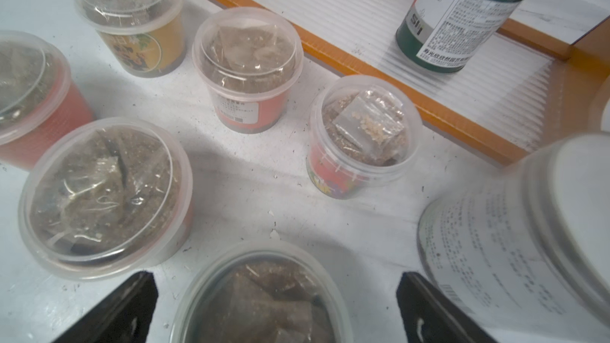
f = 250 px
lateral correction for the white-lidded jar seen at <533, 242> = right
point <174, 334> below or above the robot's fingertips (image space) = below
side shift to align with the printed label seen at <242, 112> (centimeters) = left: 3
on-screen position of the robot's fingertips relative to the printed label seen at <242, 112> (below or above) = below
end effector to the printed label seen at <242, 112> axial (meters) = 0.12
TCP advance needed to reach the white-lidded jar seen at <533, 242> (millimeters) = 20
